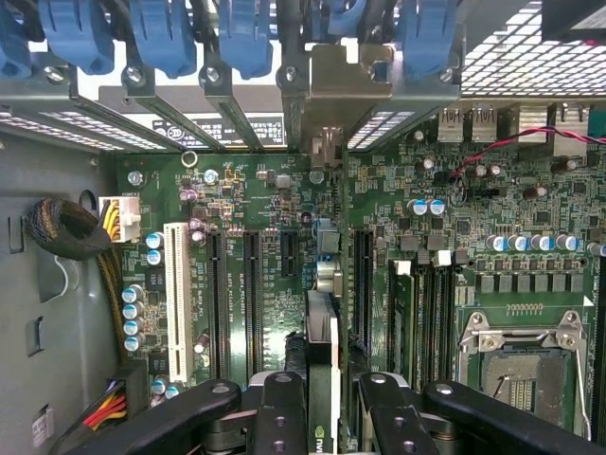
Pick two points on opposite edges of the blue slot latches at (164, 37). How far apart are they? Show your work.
True span ≈ 1.3 cm
Opposite edges: (135, 42), (191, 33)
Span in the image = √((191 − 135)² + (42 − 33)²) = 57 px
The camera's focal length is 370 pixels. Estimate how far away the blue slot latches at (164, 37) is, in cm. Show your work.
Distance = focal length × true span ÷ span in the image = 370 × 1.3 ÷ 57 = 8.4 cm
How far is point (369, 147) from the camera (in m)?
0.193
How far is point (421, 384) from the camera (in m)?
0.214
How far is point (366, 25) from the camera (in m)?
0.091
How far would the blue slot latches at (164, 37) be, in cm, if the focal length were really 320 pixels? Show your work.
Distance = focal length × true span ÷ span in the image = 320 × 1.3 ÷ 57 = 7.3 cm
